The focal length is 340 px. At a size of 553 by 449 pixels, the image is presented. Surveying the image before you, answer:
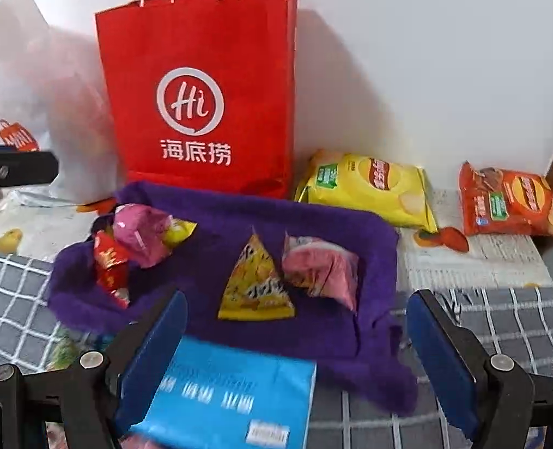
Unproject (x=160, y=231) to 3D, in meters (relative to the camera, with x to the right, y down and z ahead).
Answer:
(-0.128, 0.009, 0.356)

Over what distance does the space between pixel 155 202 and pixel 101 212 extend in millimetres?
91

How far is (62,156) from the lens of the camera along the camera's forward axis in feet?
1.25

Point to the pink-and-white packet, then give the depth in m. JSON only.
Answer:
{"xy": [323, 269], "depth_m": 0.313}

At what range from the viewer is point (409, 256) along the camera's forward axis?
1.259ft

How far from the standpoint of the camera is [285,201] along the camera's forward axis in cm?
40.8

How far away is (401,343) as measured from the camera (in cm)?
29.2

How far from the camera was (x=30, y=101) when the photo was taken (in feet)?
1.04

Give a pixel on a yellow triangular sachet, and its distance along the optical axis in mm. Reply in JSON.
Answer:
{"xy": [255, 283], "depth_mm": 311}

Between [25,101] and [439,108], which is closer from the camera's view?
[25,101]

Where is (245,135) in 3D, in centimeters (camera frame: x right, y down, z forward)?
(-3.5, -9.9, 36.7)

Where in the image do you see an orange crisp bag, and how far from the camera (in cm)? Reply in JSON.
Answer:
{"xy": [509, 204], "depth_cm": 40.6}

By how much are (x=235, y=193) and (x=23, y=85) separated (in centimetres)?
31.7

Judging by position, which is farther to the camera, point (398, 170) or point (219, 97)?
point (398, 170)

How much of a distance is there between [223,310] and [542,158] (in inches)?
21.63

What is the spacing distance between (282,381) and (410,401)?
122 mm

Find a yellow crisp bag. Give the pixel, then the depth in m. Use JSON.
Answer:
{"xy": [367, 187], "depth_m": 0.422}

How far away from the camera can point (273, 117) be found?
345 millimetres

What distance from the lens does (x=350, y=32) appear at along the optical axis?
36.7 centimetres

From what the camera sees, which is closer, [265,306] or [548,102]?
[265,306]

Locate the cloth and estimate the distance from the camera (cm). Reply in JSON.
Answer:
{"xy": [236, 225], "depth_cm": 41.5}

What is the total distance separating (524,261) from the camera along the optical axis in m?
0.38
